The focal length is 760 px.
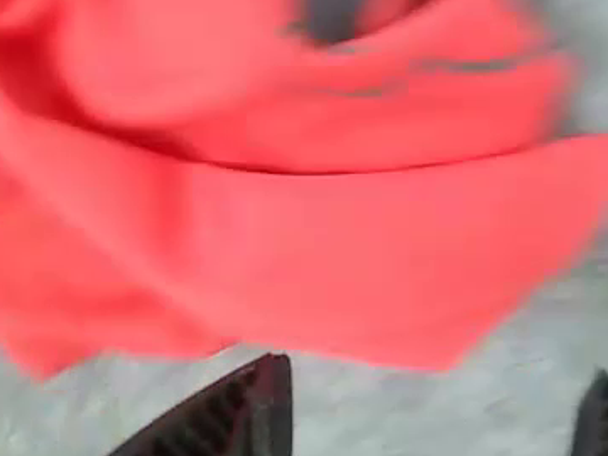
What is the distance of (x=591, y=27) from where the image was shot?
0.197 metres

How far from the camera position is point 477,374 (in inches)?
9.34

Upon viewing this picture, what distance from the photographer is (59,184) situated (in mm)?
199

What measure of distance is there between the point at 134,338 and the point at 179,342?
0.52 inches

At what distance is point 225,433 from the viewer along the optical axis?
0.368 feet

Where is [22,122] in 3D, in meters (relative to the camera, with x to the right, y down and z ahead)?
(-0.069, -0.026, 0.194)

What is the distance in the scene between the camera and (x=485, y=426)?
24.4cm

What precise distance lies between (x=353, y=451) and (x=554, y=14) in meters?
0.147

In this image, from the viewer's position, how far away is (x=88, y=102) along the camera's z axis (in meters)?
0.202

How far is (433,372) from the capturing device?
0.237 metres

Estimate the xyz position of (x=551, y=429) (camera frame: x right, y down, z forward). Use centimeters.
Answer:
(8.1, 6.6, 24.4)

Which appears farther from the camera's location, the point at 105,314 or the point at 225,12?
the point at 105,314

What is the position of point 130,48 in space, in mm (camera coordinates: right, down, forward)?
(-44, -45, 197)

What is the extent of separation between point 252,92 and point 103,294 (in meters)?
0.077

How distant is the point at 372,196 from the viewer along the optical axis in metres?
0.212

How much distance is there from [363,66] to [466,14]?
0.028 meters

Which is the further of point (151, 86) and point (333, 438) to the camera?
point (333, 438)

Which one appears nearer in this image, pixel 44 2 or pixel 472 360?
pixel 44 2

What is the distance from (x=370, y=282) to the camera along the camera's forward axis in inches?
8.53

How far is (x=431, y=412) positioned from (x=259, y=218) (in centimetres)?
8.8

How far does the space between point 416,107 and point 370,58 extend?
2.0cm
